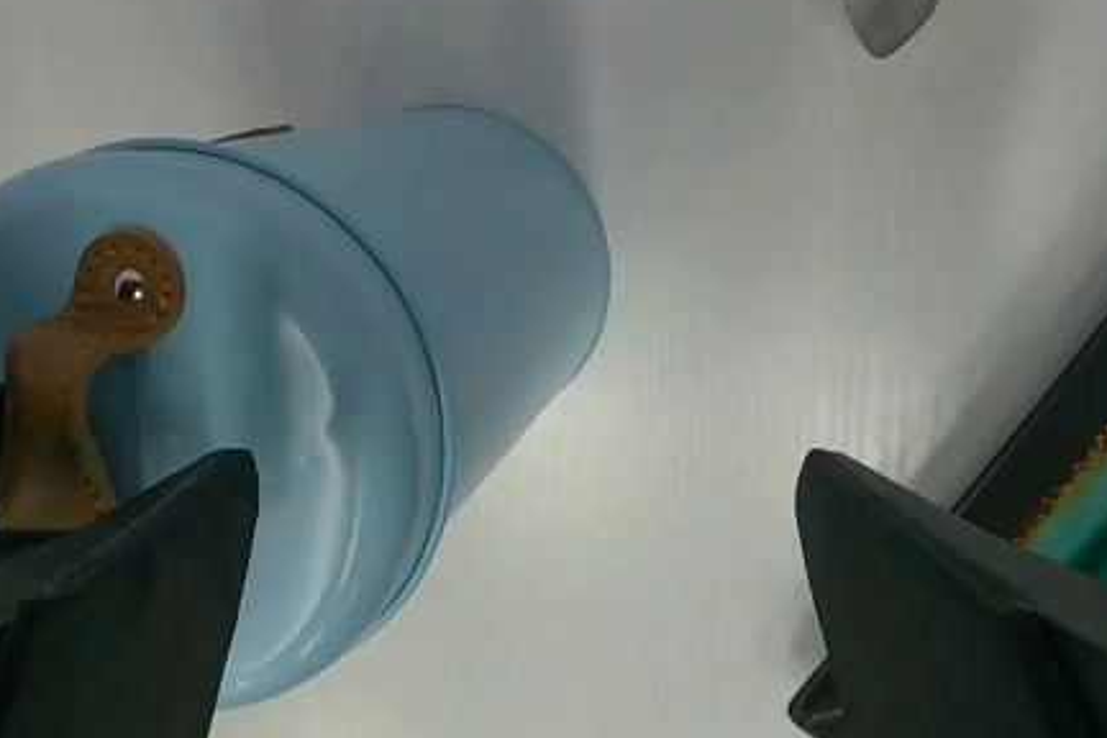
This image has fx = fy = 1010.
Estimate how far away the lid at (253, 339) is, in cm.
17.0
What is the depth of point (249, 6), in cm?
32.3
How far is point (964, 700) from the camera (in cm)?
9.3
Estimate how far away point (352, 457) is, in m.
0.17
